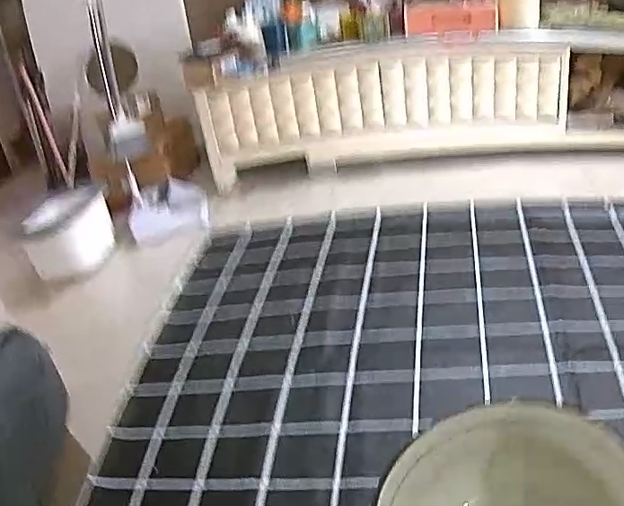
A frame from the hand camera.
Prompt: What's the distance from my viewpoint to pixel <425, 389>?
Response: Approximately 38.3cm.

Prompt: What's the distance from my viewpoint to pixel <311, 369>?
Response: Approximately 42.9cm.

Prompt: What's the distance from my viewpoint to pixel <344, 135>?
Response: Approximately 174.8cm.

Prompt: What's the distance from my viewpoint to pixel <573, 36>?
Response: Approximately 145.2cm.

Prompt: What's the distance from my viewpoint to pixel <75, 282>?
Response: Approximately 166.3cm.

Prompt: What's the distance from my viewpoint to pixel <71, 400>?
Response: Approximately 119.4cm.

